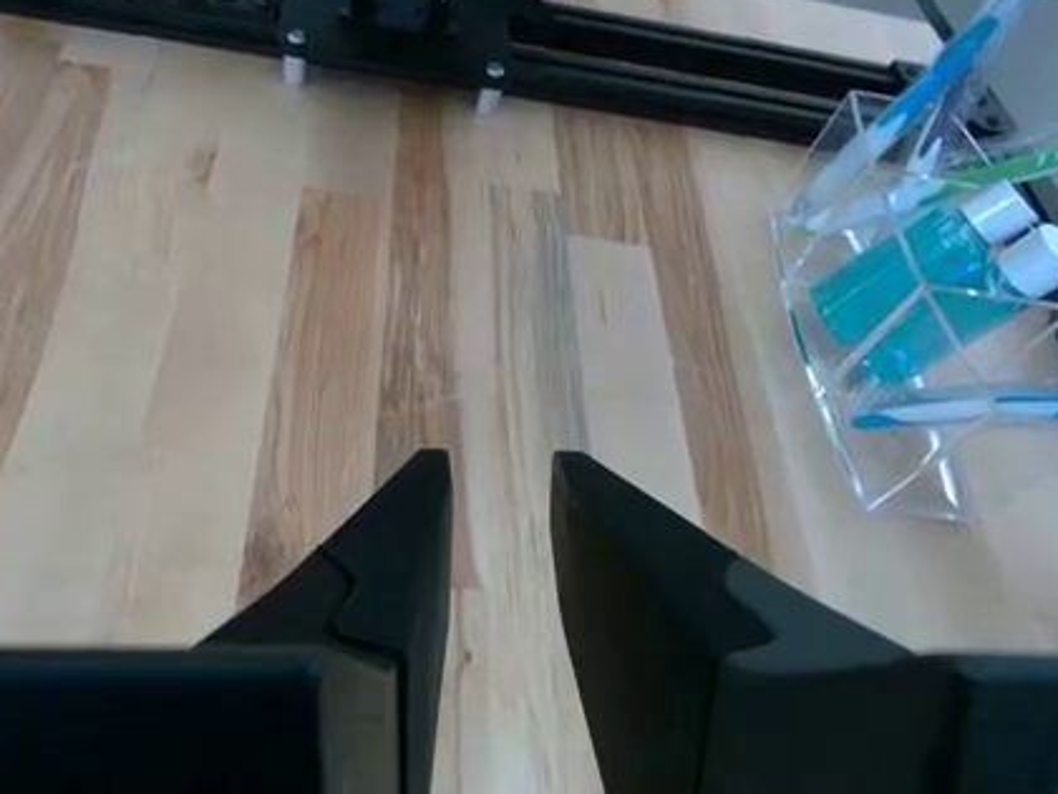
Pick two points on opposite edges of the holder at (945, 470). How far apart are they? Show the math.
True size ≈ 16.0 cm
Edge pixels: (855, 180), (1014, 498)
Apparent size = √((1014 - 855)² + (498 - 180)²) = 356 px
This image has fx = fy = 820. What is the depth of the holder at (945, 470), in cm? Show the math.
Distance = focal length × true size / apparent size = 820 × 16.0 / 356 = 36.9 cm
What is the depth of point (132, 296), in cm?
33.9
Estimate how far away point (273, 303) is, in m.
0.350
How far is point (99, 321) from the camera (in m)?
0.328
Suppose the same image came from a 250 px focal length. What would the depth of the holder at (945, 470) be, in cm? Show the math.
Distance = focal length × true size / apparent size = 250 × 16.0 / 356 = 11.2 cm
